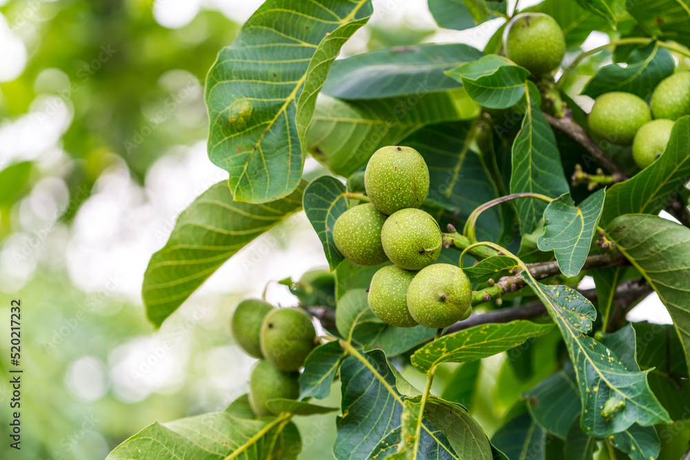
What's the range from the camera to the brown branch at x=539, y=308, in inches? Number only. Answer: 22.3
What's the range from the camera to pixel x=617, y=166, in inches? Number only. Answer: 21.1
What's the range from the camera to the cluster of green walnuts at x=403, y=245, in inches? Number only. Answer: 17.4
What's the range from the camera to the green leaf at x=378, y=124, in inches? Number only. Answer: 23.0
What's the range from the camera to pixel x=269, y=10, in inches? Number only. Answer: 20.3
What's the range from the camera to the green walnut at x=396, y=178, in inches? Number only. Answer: 17.8
